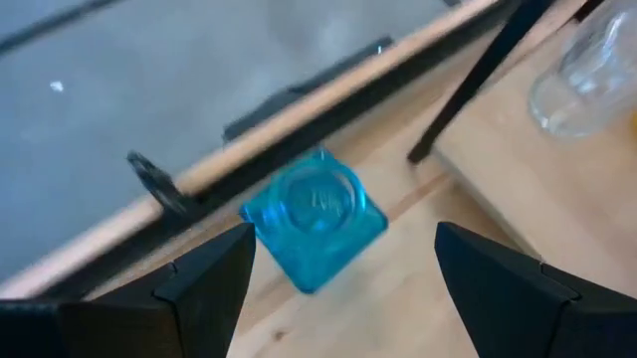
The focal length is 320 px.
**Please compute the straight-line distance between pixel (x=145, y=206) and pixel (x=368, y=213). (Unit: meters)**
0.186

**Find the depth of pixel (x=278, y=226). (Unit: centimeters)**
17.6

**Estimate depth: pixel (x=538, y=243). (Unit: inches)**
9.4

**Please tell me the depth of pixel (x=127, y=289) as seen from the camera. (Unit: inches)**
2.4

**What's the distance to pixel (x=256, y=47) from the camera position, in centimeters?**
134.3

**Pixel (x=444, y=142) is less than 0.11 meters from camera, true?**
No

